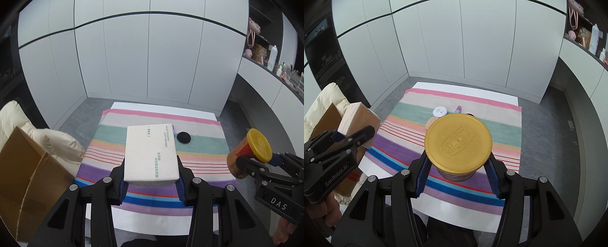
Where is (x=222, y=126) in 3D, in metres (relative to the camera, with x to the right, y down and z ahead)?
(0.845, -0.030, 1.178)

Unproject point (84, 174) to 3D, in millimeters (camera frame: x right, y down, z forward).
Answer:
(-219, 152, 317)

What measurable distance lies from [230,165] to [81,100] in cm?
170.1

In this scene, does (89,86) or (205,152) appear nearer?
(205,152)

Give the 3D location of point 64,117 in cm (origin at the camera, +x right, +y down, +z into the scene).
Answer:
(-104.6, -13.4, 112.8)

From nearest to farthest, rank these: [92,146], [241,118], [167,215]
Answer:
1. [167,215]
2. [92,146]
3. [241,118]

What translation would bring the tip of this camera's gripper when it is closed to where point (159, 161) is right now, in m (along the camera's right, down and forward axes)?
(0.007, -0.009, -0.043)

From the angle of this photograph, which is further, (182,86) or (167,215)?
(182,86)

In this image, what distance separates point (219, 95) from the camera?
3.536 ft

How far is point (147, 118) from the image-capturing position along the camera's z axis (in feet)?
1.698

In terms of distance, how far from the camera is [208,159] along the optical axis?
14.84 inches

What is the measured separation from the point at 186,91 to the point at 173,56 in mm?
405

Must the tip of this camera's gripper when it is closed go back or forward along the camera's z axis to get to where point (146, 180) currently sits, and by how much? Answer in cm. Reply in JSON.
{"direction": "back", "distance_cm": 5.1}

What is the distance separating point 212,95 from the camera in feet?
3.643

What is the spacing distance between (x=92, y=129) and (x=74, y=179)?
0.859m

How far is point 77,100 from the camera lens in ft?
4.247

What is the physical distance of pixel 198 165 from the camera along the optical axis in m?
0.362

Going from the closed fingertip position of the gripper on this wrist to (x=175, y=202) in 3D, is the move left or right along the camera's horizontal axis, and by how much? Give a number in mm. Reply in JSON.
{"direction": "right", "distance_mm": 70}

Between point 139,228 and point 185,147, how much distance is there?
12.37 inches

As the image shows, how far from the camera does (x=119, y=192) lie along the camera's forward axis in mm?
68

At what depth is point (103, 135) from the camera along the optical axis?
0.439 meters

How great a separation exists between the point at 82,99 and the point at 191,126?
1.514m

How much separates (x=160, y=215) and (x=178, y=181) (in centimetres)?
25.9

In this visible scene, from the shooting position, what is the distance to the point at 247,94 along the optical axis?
4.275 feet

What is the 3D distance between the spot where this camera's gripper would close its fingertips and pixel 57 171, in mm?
274

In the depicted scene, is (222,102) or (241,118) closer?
(222,102)

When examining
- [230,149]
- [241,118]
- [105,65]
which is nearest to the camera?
[230,149]
